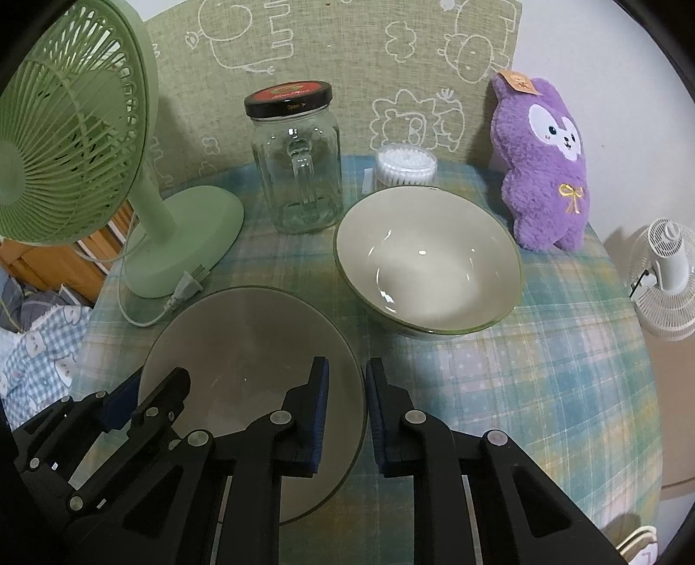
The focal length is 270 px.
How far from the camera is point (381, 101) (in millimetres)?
259

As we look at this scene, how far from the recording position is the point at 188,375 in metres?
0.135

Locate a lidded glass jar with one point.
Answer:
[297,161]

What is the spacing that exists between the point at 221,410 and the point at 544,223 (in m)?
0.335

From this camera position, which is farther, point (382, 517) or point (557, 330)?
point (557, 330)

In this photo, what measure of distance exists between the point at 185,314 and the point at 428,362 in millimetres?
169

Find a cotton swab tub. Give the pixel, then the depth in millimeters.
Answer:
(406, 167), 206 millimeters

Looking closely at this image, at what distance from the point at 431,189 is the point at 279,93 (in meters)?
0.143

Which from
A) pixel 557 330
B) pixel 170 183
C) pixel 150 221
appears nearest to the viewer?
pixel 557 330

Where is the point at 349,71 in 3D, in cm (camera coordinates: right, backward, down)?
(0.3, -22.4, -25.8)

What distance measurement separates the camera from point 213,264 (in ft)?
0.810

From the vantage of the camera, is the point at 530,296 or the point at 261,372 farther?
the point at 530,296

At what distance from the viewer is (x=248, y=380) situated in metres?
0.162

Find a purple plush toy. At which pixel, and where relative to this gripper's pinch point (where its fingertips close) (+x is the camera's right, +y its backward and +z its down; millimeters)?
[543, 161], offset (203, -64, -177)

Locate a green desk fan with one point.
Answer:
[64,148]

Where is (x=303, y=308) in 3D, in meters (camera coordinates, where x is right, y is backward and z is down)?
(-0.022, -0.136, 0.006)

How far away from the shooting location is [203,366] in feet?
0.475

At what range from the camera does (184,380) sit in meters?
0.128

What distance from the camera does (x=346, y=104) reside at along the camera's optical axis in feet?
0.861

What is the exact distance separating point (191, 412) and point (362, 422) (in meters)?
0.107

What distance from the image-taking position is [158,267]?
0.229 m
